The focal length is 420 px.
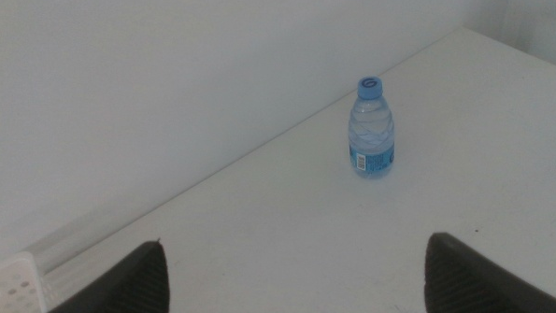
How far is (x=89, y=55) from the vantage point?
0.509 metres

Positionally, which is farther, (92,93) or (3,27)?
(92,93)

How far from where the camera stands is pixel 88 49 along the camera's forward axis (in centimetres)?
50.6

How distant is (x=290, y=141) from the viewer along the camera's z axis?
2.457 feet

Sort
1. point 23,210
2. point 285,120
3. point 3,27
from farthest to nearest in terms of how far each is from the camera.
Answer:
point 285,120 > point 23,210 > point 3,27

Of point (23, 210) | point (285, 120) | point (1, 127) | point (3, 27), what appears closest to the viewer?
point (3, 27)

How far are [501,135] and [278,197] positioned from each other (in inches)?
14.05

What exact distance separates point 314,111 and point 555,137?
0.382 metres

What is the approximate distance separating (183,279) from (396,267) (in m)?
0.292

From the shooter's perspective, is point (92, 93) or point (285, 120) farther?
point (285, 120)

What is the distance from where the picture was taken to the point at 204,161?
0.707 m

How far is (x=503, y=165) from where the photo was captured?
0.611 meters

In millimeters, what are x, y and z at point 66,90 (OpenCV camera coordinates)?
(-255, -80, 517)

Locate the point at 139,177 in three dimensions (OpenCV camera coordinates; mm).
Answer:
(-212, 33, 654)

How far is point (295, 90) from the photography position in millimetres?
729

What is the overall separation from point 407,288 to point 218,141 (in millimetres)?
365

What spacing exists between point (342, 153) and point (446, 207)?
0.613ft

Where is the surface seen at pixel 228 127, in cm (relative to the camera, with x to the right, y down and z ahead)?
(-8.1, -4.8, 69.4)

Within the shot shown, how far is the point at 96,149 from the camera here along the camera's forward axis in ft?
1.922

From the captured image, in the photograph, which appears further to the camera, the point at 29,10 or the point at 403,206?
the point at 403,206

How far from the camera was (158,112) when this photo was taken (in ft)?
1.989

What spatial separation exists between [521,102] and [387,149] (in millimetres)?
268

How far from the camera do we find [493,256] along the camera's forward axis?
1.715 feet
